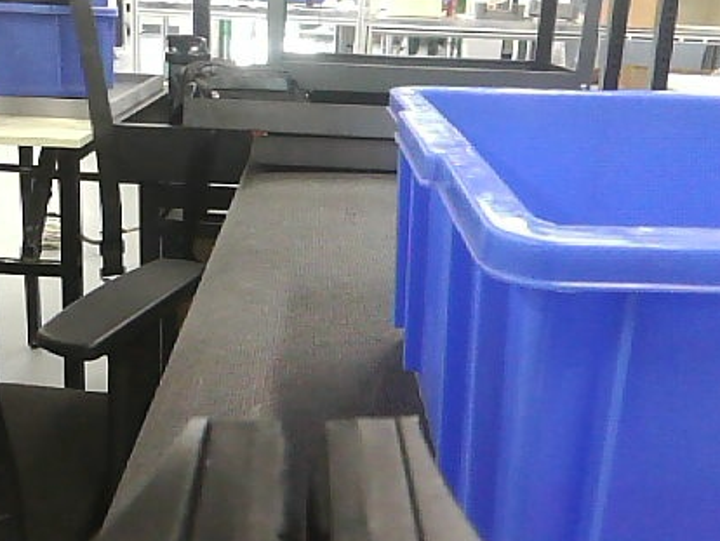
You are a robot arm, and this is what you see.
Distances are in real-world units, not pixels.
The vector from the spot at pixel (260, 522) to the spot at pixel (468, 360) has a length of 24.6 centimeters.
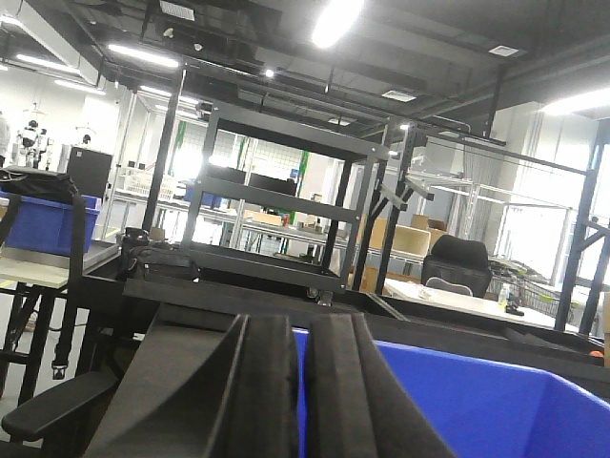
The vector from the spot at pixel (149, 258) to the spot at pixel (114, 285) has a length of 14.0 centimeters.
